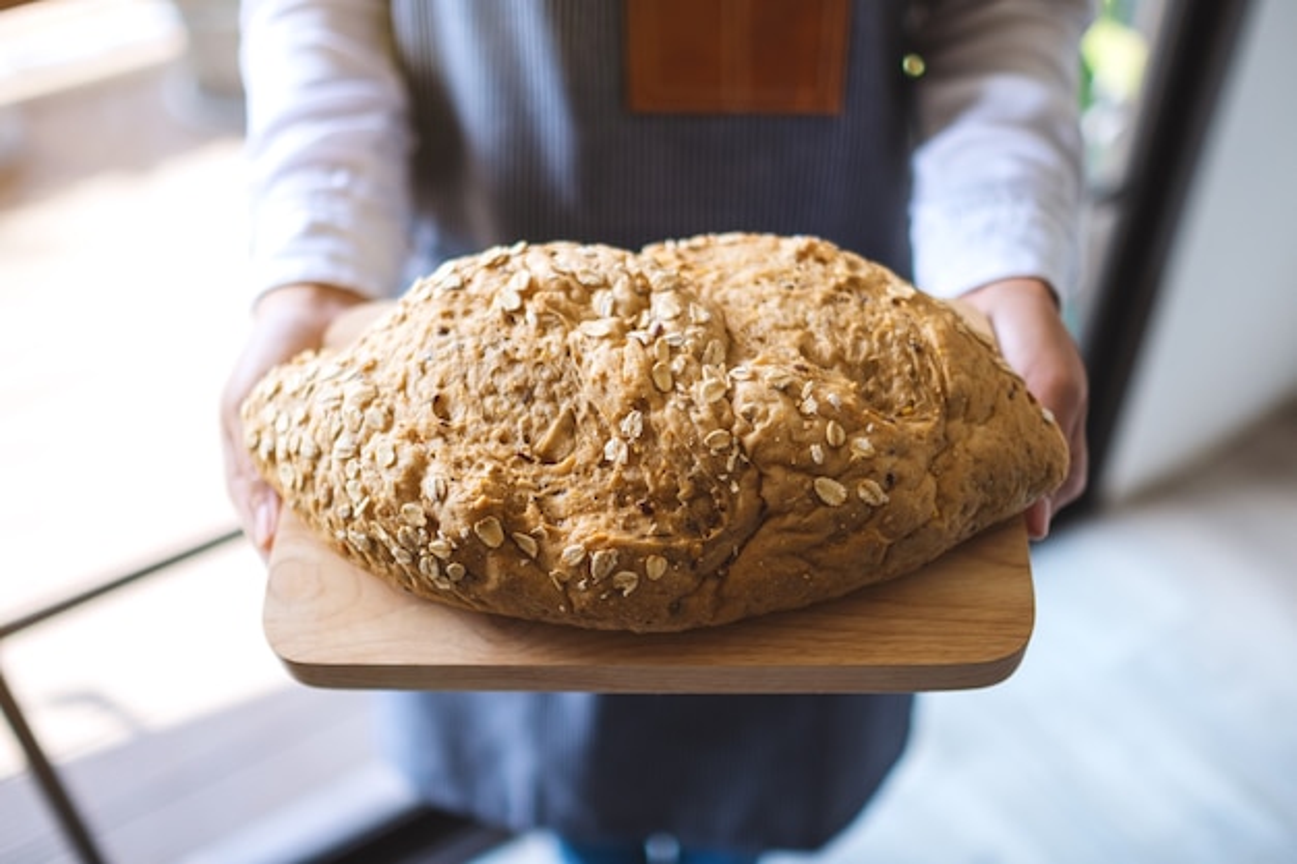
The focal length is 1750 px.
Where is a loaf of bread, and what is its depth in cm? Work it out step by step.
Pixel: (655, 434)
Edges: (251, 446), (1053, 421)
Apparent size = √((1053 - 251)² + (446 - 421)²) = 802 px
Physical size ≈ 29.6 cm
Distance from the camera = focal length × physical size / apparent size = 1750 × 29.6 / 802 = 64.6 cm
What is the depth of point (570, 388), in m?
0.649
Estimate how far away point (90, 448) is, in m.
0.917
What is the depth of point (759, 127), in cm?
77.9
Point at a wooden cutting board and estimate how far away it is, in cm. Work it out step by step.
Pixel: (730, 657)
Edges: (264, 620), (1028, 632)
Apparent size = √((1028 - 264)² + (632 - 620)²) = 764 px
Physical size ≈ 28.4 cm
Distance from the camera = focal length × physical size / apparent size = 1750 × 28.4 / 764 = 65.1 cm
